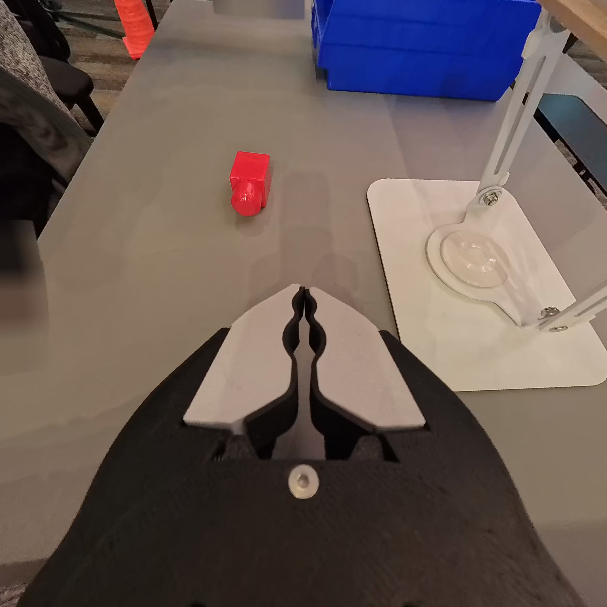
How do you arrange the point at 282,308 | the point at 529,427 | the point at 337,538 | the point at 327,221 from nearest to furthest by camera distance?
1. the point at 337,538
2. the point at 282,308
3. the point at 529,427
4. the point at 327,221

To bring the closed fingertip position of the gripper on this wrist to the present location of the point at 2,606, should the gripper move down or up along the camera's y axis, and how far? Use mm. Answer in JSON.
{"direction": "down", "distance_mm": 153}

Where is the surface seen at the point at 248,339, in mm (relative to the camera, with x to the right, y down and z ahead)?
(-20, 13, 91)

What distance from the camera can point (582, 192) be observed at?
304 millimetres

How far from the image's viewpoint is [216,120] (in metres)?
0.317

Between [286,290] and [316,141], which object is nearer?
[286,290]

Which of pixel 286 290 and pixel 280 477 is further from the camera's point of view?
pixel 286 290

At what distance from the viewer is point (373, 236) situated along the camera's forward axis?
0.817 feet

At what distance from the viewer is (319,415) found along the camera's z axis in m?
0.073

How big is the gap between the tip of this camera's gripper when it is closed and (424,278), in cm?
13.5

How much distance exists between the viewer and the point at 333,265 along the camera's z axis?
0.230 meters

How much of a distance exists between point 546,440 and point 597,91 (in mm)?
620

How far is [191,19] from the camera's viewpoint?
446 millimetres

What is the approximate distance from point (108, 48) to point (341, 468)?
3178 millimetres

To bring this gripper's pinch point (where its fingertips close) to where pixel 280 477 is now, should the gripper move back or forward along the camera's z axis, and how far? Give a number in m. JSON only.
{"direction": "back", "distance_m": 0.094}

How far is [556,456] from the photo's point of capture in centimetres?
17.1

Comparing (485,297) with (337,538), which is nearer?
(337,538)

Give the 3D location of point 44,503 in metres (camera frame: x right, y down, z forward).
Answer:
(-0.143, 0.111, 0.141)

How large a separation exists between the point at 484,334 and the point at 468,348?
0.068ft

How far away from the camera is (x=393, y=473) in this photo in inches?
2.04

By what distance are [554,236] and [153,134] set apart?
0.455 m

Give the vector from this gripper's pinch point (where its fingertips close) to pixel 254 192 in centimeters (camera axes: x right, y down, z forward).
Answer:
(-4.4, -9.2, 8.3)

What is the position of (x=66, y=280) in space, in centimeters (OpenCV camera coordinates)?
(-19.0, -1.9, 20.4)

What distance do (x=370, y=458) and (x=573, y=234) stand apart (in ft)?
1.182

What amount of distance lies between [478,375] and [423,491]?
0.177m

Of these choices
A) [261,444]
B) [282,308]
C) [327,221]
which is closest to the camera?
[261,444]

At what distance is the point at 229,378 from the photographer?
0.250 ft
